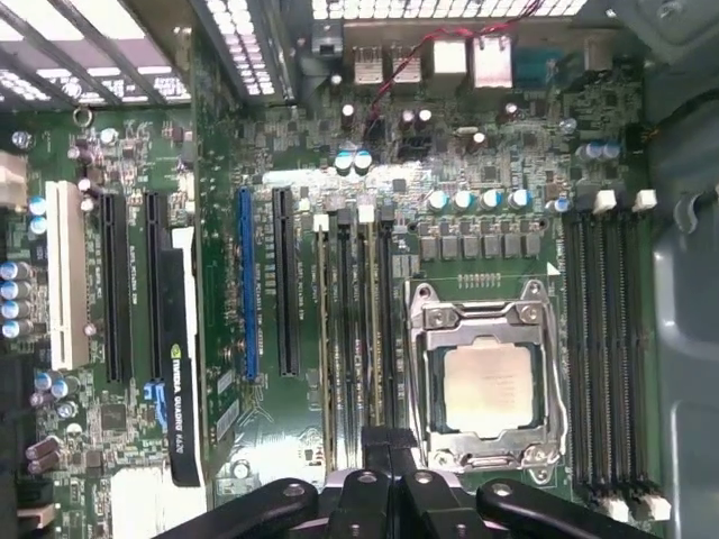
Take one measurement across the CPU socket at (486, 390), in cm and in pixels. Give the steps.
Real span ≈ 8.2 cm
Opposite edges: (484, 301), (489, 469)
Span in pixels = √((489 − 484)² + (469 − 301)²) = 168 px
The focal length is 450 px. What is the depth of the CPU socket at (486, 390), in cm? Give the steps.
Depth = focal length × real span ÷ span in pixels = 450 × 8.2 ÷ 168 = 22.0 cm
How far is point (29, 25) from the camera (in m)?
0.149
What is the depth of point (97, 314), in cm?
21.4
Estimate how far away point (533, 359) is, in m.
0.220
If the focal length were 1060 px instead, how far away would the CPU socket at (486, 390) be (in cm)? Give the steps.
Depth = focal length × real span ÷ span in pixels = 1060 × 8.2 ÷ 168 = 51.7 cm
